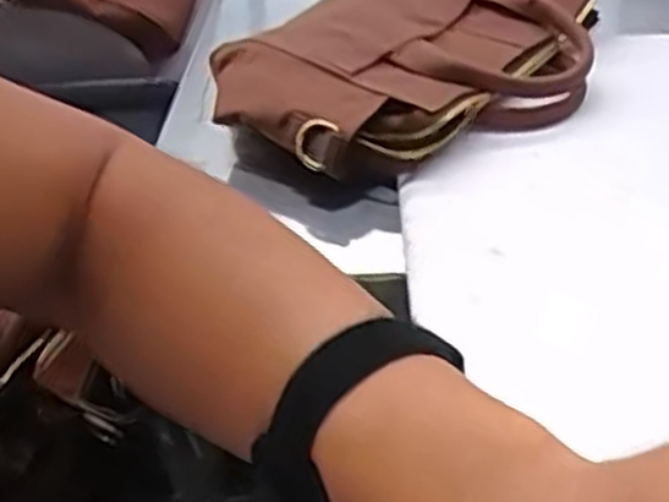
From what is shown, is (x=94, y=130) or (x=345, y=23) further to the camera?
(x=345, y=23)

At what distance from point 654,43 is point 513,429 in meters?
0.50

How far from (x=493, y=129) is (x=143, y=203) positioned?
30.1cm

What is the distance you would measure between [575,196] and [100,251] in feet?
0.98

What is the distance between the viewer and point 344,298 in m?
0.32

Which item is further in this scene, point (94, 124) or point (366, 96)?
point (366, 96)

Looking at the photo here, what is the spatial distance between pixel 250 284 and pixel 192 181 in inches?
2.08

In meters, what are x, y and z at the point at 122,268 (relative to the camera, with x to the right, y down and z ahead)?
(-0.077, 0.007, 0.359)

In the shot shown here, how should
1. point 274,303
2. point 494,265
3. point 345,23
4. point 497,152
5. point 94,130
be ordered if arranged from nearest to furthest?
1. point 274,303
2. point 94,130
3. point 494,265
4. point 497,152
5. point 345,23

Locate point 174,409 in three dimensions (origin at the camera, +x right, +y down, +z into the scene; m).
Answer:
(-0.059, 0.059, 0.359)

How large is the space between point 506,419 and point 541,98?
1.217ft

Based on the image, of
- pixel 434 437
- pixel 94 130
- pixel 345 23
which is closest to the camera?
pixel 434 437

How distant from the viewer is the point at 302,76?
602 millimetres

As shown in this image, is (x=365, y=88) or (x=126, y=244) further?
(x=365, y=88)

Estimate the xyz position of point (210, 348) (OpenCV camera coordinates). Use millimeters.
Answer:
(-43, 34, 340)

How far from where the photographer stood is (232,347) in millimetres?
337

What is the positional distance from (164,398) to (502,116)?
32.5 cm

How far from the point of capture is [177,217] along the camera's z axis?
0.36m

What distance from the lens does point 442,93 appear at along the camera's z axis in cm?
59.6

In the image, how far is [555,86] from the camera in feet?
1.98

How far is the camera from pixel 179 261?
35.0 centimetres

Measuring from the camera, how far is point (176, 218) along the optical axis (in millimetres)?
356

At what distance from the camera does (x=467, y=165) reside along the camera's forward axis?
57.1cm
